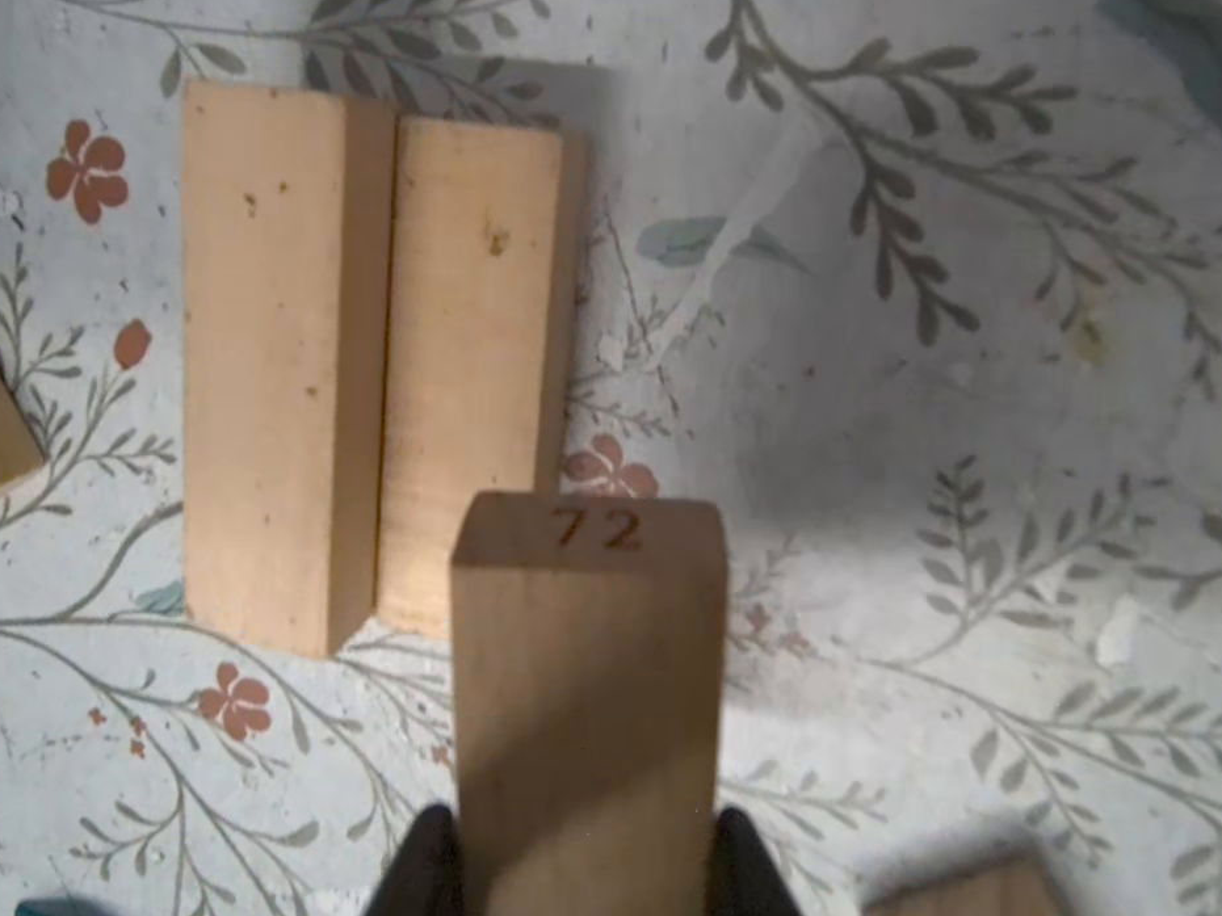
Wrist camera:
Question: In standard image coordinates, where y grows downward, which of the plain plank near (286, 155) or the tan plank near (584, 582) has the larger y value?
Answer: The tan plank.

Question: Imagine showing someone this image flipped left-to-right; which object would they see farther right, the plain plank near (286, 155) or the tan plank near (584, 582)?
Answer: The plain plank.

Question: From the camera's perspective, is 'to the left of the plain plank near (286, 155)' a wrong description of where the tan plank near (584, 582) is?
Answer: Yes.

